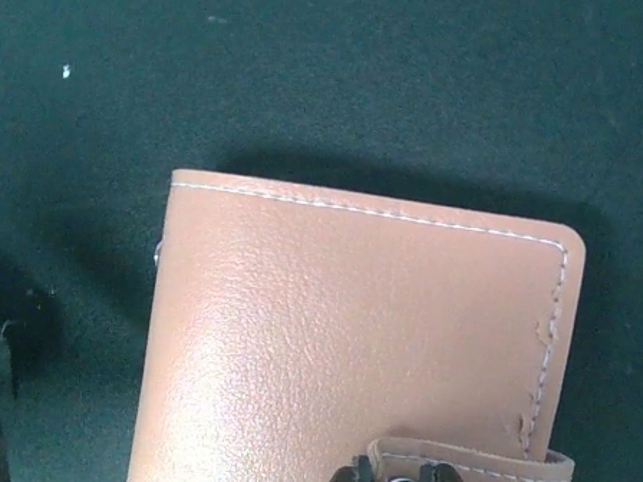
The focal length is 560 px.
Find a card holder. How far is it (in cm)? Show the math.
Location: (327, 342)
Edge pixels: (139, 403), (572, 463)
Span in pixels = sqrt((572 - 139)^2 + (463 - 403)^2) = 437 px
Real span ≈ 7.9 cm
Distance = focal length * real span / span in pixels = 560 * 7.9 / 437 = 10.1 cm
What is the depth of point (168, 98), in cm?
11.9
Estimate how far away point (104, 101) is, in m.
0.121
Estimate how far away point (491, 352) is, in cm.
9.6
